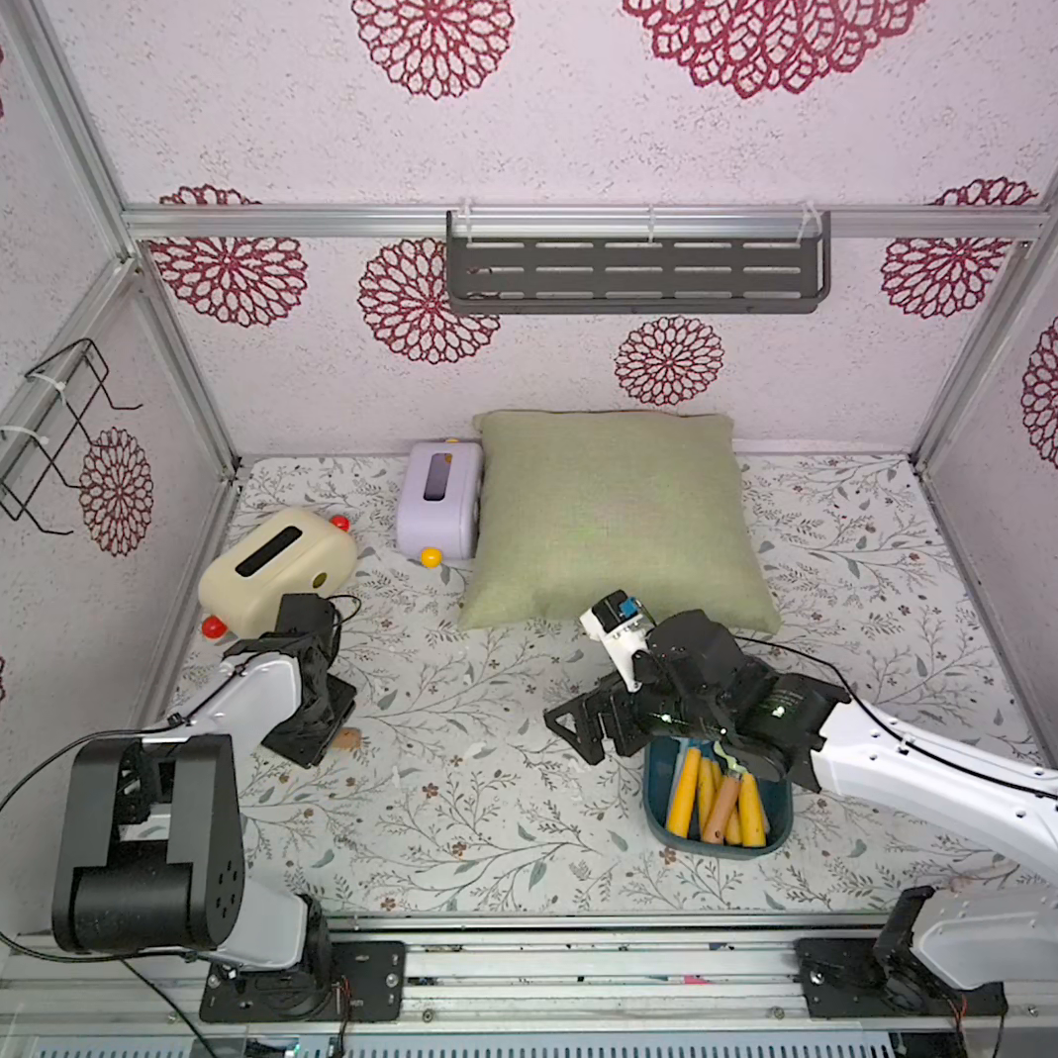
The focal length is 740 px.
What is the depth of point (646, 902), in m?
0.810
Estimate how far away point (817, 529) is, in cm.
114.6
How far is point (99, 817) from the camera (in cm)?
45.1
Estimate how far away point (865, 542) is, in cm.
113.0
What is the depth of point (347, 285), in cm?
103.9
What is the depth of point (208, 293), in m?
1.042
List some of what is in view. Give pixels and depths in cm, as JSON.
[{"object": "purple toy toaster box", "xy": [442, 488], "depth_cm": 106.7}]
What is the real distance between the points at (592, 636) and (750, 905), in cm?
36.0
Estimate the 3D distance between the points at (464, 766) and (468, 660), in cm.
14.7
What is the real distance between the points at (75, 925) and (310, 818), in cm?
44.3
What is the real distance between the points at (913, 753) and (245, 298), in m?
0.998
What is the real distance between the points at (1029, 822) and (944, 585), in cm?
69.8
